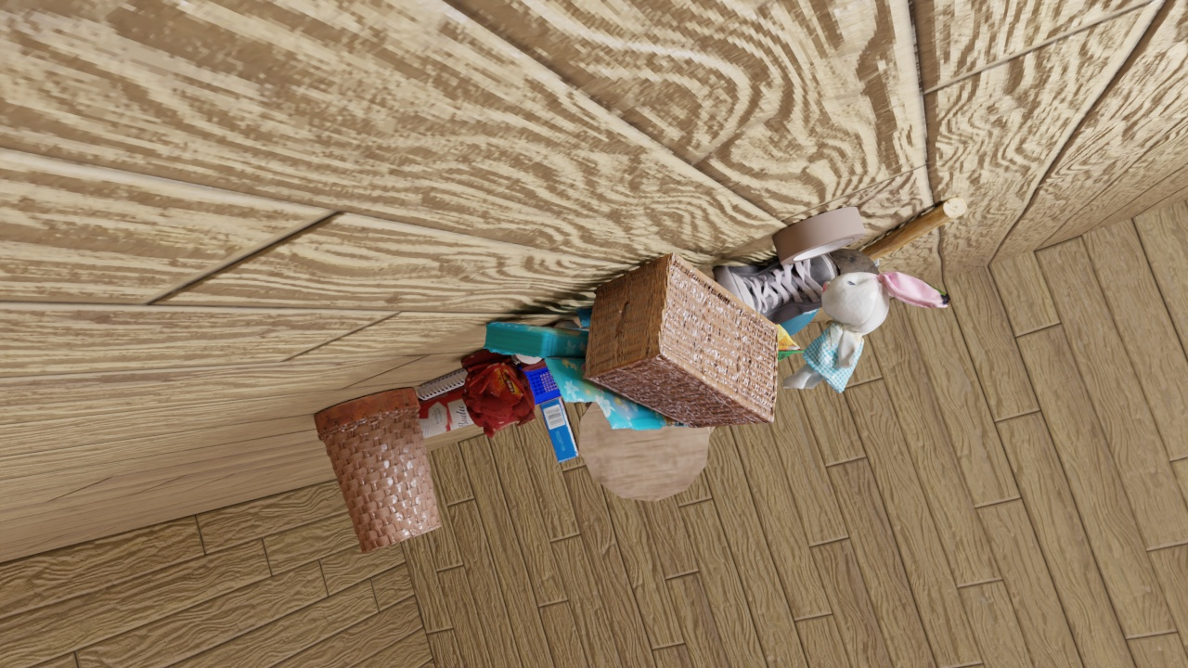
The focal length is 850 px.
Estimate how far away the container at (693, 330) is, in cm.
88.6
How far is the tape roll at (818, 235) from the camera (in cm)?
91.5
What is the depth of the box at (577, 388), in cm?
94.4
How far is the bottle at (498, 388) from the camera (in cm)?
111.1
